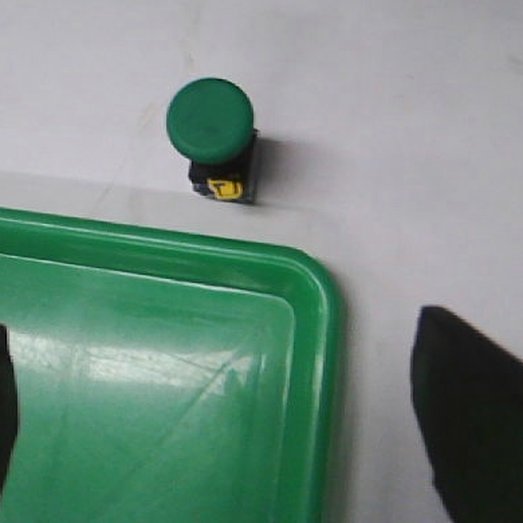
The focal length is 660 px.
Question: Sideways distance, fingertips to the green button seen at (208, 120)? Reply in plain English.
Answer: The arm's lateral step to align the jaws with the green button seen at (208, 120) is 0.3 cm left.

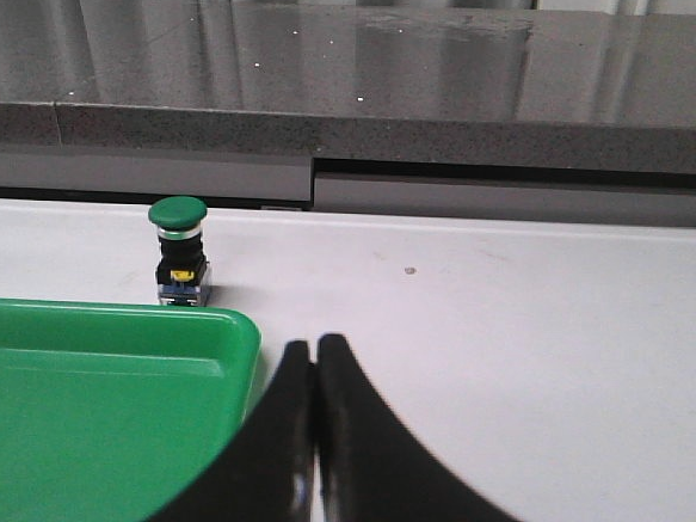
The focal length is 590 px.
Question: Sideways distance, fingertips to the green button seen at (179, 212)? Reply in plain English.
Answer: The arm's lateral step to align the jaws with the green button seen at (179, 212) is 9.1 cm left.

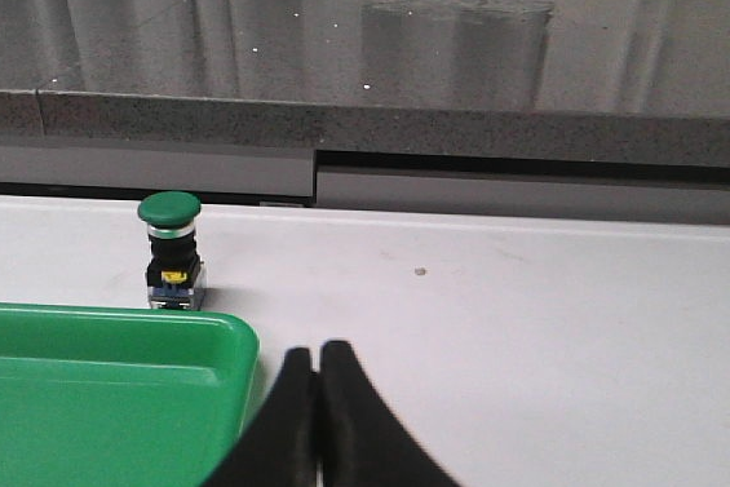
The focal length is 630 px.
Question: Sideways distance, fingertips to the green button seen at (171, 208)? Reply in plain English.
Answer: The arm's lateral step to align the jaws with the green button seen at (171, 208) is 9.1 cm left.

